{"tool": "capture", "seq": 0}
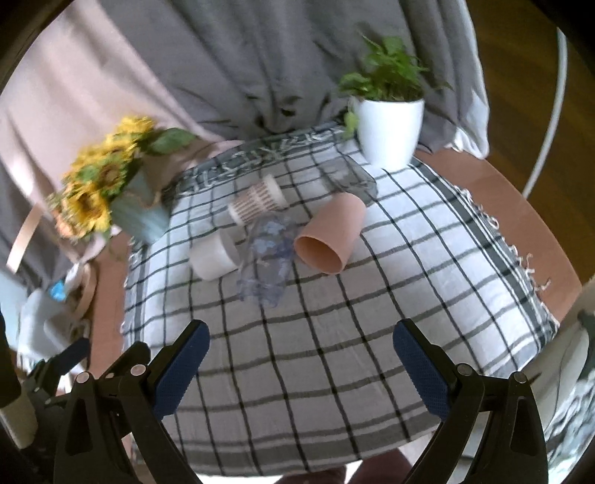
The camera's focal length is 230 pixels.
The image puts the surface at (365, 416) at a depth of 20.8 centimeters.
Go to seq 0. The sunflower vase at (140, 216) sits 38.6 centimeters from the camera.
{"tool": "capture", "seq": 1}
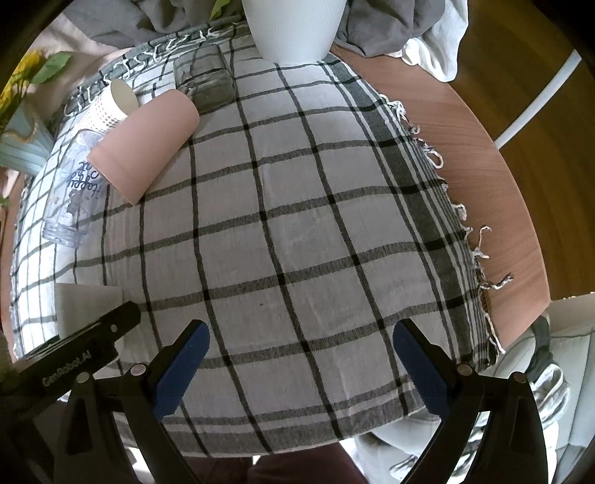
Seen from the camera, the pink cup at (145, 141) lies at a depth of 14.3 centimeters.
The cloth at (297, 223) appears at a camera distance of 18.1 centimeters.
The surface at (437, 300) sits 16.8 centimeters from the camera.
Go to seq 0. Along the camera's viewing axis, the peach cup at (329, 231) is 28.0 centimeters out.
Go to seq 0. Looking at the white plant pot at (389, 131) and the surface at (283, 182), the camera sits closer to the white plant pot at (389, 131).
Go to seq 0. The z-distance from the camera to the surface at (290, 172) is 47.2 centimeters.
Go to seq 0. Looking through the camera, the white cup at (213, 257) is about 31.6 centimeters away.
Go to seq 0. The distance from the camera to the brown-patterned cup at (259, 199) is 36.7 centimeters.
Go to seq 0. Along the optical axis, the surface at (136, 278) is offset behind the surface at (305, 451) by 21.0 centimeters.
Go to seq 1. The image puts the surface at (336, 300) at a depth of 16.8 centimeters.
